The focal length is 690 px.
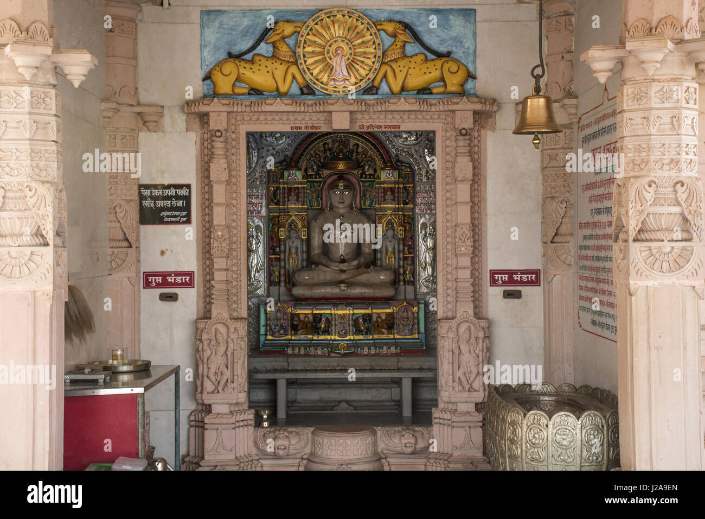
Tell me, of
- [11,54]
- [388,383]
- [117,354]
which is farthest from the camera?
[388,383]

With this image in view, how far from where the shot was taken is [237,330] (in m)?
6.38

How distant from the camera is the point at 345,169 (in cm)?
821

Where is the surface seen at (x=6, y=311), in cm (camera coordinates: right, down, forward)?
(-186, 28, 374)

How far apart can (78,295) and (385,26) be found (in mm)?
3588

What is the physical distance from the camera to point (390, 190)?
27.1ft

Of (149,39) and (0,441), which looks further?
(149,39)

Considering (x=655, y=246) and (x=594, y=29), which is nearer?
(x=655, y=246)

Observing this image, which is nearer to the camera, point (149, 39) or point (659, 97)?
point (659, 97)

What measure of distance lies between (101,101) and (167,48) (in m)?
0.80

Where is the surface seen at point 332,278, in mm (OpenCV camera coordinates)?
(-236, 217, 8070)

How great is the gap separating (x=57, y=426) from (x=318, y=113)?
3664mm

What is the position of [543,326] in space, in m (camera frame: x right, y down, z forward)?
(1.79, 0.63, 6.51)

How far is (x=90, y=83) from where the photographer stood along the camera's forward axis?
19.4ft

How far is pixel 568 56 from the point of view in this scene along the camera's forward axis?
246 inches

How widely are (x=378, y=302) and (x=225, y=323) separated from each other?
6.60 ft

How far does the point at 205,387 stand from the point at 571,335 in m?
3.37

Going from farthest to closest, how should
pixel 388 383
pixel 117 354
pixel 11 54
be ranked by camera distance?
1. pixel 388 383
2. pixel 117 354
3. pixel 11 54

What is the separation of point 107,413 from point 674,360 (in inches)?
140

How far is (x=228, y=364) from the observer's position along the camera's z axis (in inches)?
249

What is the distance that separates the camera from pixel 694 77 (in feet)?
12.7

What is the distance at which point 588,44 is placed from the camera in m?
5.89

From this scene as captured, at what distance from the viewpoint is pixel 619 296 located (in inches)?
157
